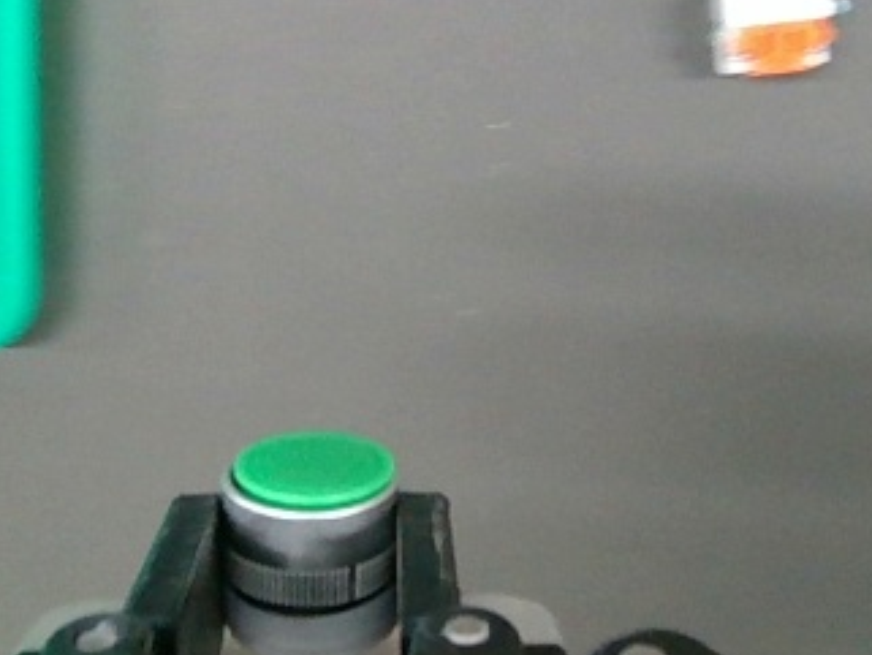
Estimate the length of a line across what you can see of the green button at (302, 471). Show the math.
True size ≈ 2.4 cm
Endpoints: (234, 471), (395, 471)
Apparent size = 395 − 234 = 161 px
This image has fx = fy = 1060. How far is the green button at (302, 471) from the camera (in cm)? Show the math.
Distance from the camera = focal length × true size / apparent size = 1060 × 2.4 / 161 = 15.8 cm
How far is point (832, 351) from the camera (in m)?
0.465
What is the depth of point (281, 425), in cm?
50.1
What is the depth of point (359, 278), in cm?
47.7
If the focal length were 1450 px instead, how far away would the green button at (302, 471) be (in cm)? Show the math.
Distance from the camera = focal length × true size / apparent size = 1450 × 2.4 / 161 = 21.6 cm
